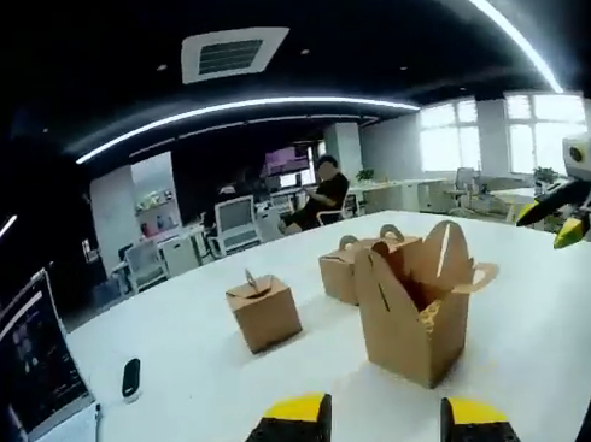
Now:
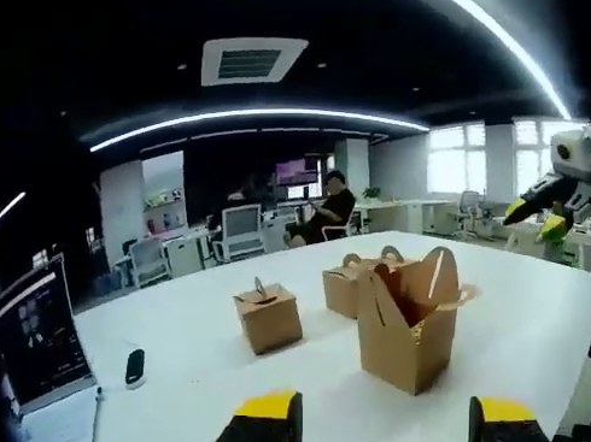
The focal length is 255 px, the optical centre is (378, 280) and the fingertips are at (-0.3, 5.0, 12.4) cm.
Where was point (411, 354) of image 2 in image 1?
[423, 343]
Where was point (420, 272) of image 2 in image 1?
[424, 250]
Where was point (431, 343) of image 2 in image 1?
[445, 331]
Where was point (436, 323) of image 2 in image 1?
[451, 308]
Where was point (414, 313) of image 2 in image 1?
[421, 295]
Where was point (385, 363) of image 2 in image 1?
[394, 353]
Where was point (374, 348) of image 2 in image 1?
[381, 337]
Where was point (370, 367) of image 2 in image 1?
[378, 359]
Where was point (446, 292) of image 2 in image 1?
[457, 270]
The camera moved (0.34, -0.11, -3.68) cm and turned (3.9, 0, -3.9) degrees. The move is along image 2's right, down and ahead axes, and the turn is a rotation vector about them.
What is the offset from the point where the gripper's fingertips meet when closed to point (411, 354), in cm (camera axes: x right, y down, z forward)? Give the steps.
In image 1: (423, 343)
Lens distortion: too large to triangulate
Depth by eye ≈ 28.5 cm
Right of the camera ≈ 3.7 cm
Down from the camera ≈ 8.6 cm
From the fingertips = (right, down, depth) - fingertips = (3.7, 8.6, 28.5) - (-0.3, 5.0, 12.4) = (4.0, 3.6, 16.1) cm
Between the fingers? no
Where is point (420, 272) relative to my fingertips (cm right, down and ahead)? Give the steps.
In image 1: (424, 250)
Lens distortion: small
With the camera's turn undone = (424, 250) rotated by (-3.9, 0, 3.9) degrees = (425, 271)
Shift in x = 425 - 420 = 5 px, too small to triangulate
Depth by eye ≈ 37.8 cm
Right of the camera = (x - centre x) * depth / focal length = (420 - 378) * 37.8 / 255 = 6.2 cm
Down from the camera = (y - centre y) * depth / focal length = (272 - 280) * 37.8 / 255 = -1.2 cm
From the fingertips = (right, down, depth) - fingertips = (6.2, -1.2, 37.8) - (-0.3, 5.0, 12.4) = (6.5, -6.2, 25.4) cm
Between the fingers? no
